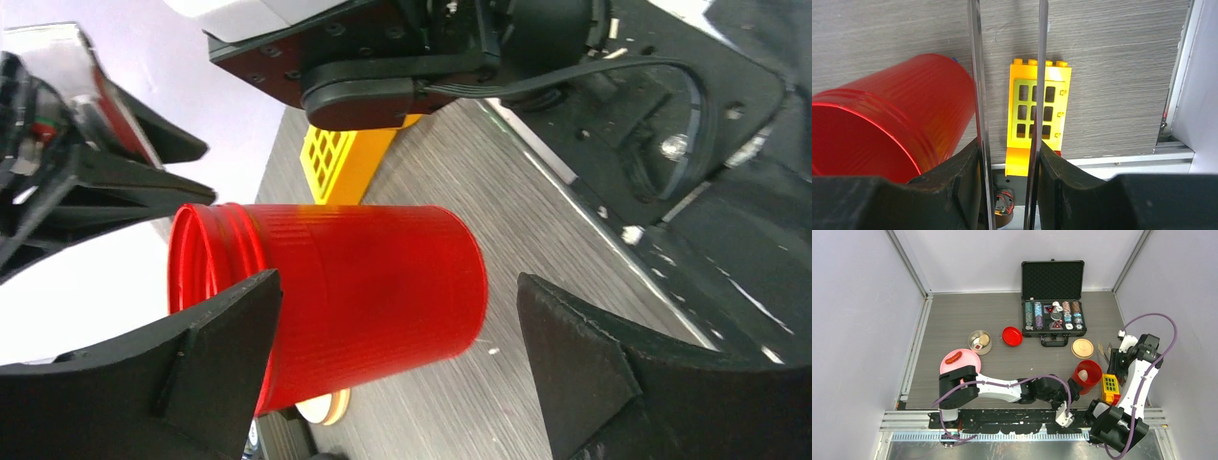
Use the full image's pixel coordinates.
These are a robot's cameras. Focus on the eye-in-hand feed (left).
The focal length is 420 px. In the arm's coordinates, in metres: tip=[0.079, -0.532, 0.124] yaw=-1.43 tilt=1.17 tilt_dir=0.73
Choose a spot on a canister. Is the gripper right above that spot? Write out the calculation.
Canister: pixel (363, 288)
Where the gripper would land: (560, 266)
Error right in the image ≈ -0.047 m
Error up in the image ≈ -0.009 m
Image right, in the arm's axes = (cos(yaw), sin(yaw)) = (cos(-1.43), sin(-1.43)) = (0.140, -0.990)
Image up, in the arm's axes = (-sin(yaw), cos(yaw)) = (0.990, 0.140)
Move = error right × image right + error up × image up = -0.047 × (0.140, -0.990) + (-0.009) × (0.990, 0.140) = (-0.015, 0.045) m
Target = tip + move = (0.079, -0.532) + (-0.015, 0.045) = (0.064, -0.487) m
Distance to move = √((-0.015)² + 0.045²) = 0.047 m
Lined up (within 0.02 m)? 0.047 ≥ 0.02, so no
